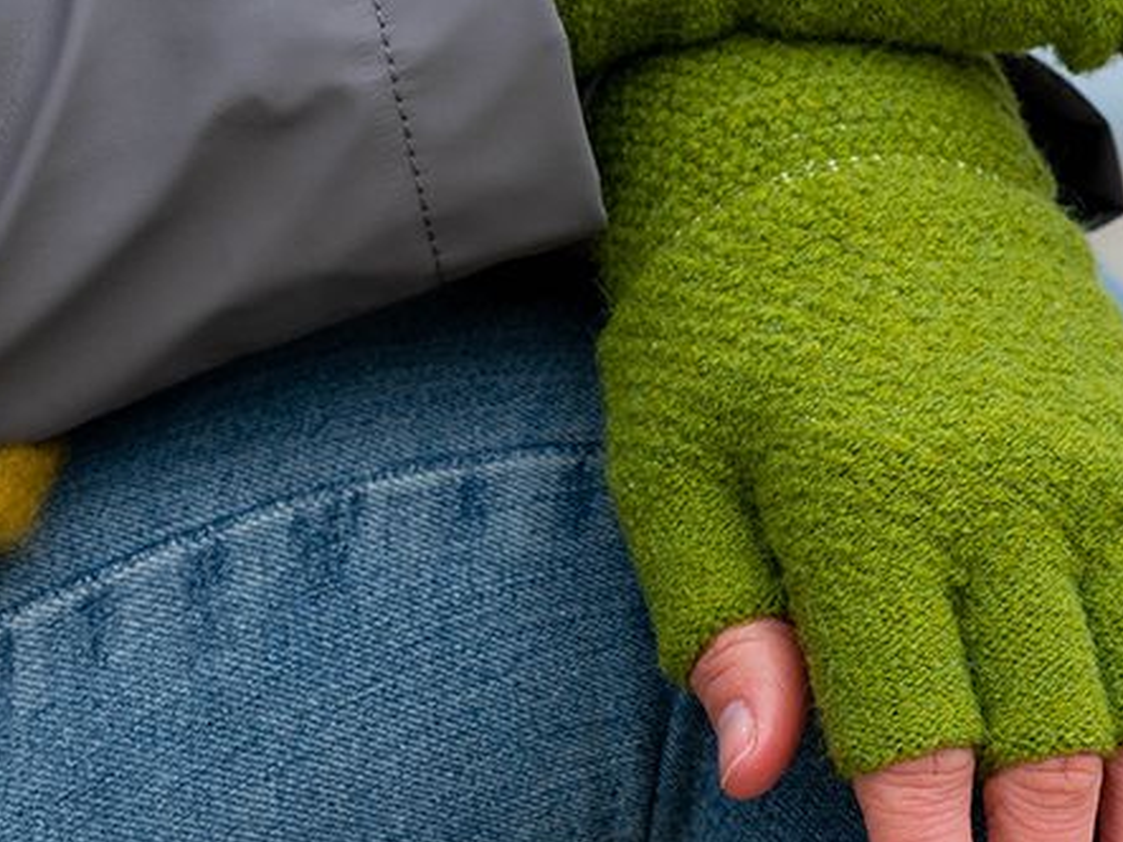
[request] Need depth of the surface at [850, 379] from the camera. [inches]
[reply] 28.9 inches
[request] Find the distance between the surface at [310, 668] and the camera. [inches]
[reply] 29.4 inches
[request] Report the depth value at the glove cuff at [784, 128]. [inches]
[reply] 30.8 inches
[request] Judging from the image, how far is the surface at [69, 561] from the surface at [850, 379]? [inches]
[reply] 6.2 inches
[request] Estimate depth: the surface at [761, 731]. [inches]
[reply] 28.5 inches
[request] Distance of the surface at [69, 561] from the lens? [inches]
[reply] 29.7 inches
